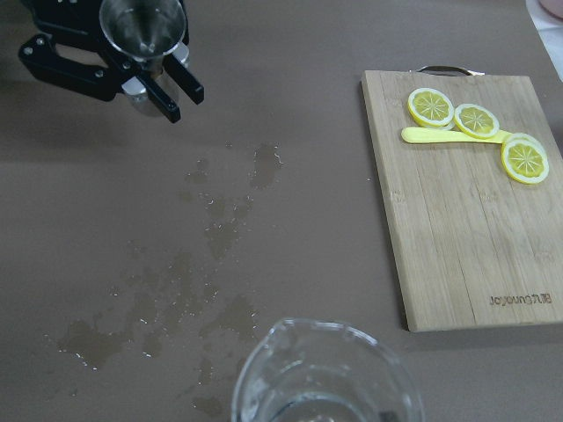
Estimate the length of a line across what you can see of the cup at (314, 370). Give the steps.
Actual span ≈ 15.6 cm
Edge pixels: (242, 370), (405, 370)
Apparent span = 405 - 242 = 163 px
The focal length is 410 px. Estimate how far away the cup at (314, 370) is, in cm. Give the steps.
Distance from the camera = focal length × actual span / apparent span = 410 × 15.6 / 163 = 39.2 cm
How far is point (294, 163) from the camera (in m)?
0.477
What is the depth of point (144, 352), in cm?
37.0
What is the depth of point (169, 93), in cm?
32.4
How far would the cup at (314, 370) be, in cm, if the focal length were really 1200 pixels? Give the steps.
Distance from the camera = focal length × actual span / apparent span = 1200 × 15.6 / 163 = 114.8 cm
